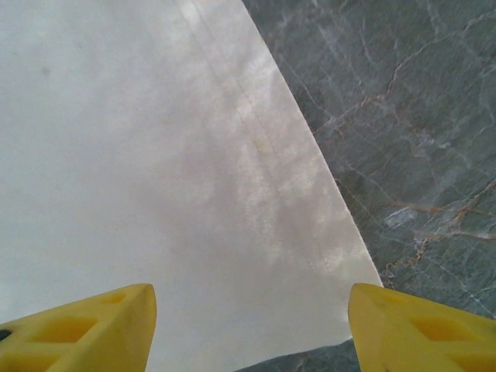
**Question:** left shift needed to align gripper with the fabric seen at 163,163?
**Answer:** yes

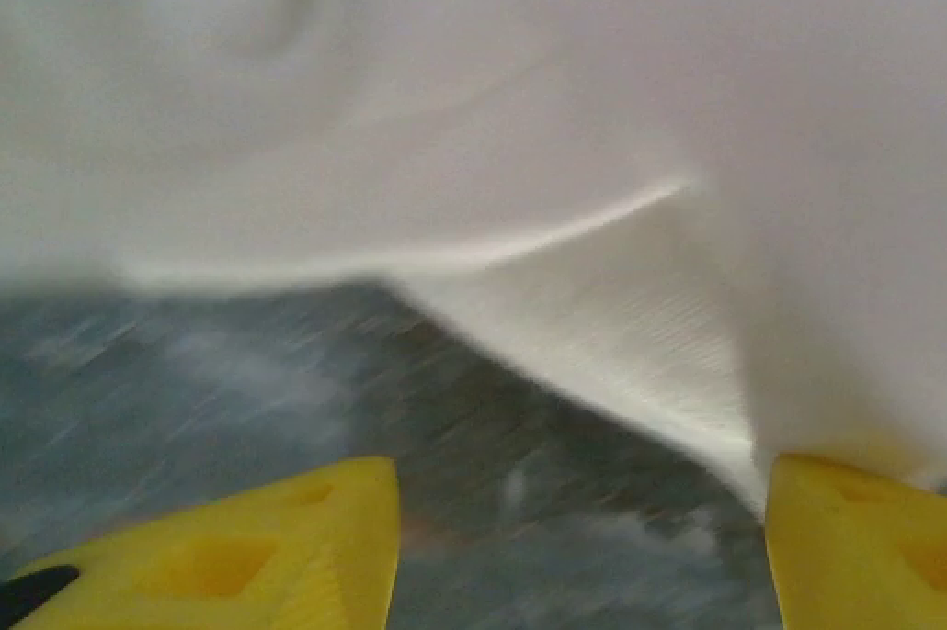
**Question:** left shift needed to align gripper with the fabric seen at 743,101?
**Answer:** no

